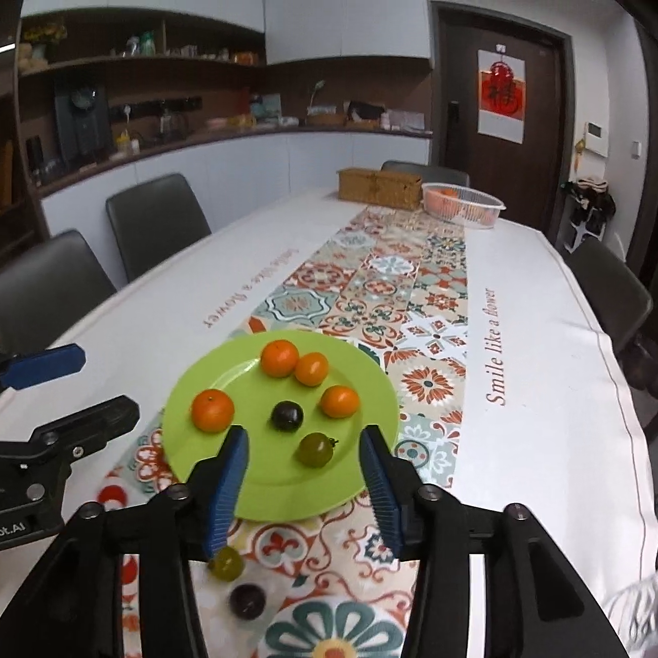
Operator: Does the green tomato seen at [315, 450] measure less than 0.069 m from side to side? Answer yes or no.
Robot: Yes
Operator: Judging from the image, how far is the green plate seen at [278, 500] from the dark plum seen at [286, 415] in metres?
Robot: 0.076
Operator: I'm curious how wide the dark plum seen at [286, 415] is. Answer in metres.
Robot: 0.028
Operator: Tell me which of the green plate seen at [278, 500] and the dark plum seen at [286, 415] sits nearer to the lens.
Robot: green plate
